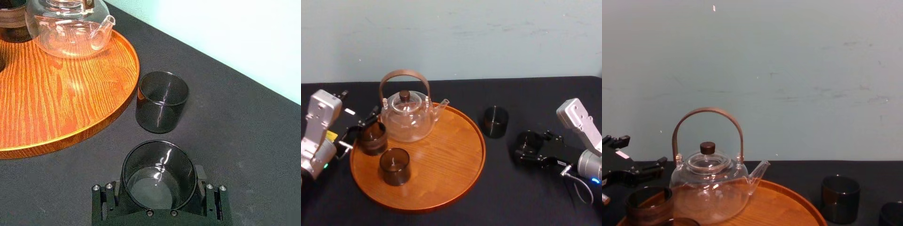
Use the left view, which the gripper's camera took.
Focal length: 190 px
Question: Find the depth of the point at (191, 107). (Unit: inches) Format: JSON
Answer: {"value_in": 11.7}

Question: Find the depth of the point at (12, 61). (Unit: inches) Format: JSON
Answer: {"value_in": 12.2}

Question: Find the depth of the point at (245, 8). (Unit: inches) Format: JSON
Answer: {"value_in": 12.7}

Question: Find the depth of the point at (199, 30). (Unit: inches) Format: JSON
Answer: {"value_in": 15.6}

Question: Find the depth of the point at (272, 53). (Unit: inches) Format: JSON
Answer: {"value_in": 13.1}

